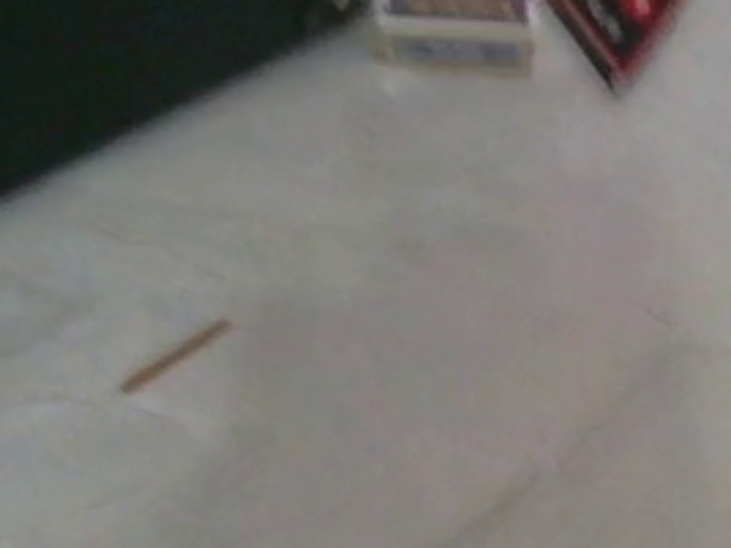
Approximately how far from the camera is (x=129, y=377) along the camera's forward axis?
34.8cm

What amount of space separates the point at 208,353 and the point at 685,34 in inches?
9.07

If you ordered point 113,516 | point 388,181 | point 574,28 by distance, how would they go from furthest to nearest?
point 574,28, point 388,181, point 113,516

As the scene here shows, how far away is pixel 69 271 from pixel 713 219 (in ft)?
0.734

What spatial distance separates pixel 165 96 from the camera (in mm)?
383

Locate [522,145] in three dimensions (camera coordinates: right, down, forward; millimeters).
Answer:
(59, -46, 400)

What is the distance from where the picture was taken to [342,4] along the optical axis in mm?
398

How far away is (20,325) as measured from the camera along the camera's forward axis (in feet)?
1.176

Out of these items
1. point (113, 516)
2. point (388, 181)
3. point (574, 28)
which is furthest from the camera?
point (574, 28)

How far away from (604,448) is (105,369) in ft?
0.526

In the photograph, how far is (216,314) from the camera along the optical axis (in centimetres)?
36.1

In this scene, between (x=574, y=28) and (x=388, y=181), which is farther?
(x=574, y=28)

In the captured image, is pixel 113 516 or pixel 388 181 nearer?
pixel 113 516

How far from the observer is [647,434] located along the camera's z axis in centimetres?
33.7

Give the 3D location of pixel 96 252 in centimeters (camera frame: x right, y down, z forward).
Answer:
(-8.8, -0.6, 37.4)

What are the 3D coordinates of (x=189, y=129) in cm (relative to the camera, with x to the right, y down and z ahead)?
(-6.1, -5.0, 40.2)

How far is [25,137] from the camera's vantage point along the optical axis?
1.172 feet

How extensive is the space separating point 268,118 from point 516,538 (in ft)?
0.588

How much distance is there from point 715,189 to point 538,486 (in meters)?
0.139

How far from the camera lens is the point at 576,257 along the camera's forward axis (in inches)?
14.73

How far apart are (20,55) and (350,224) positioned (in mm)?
114

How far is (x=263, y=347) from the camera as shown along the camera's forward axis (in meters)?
0.354
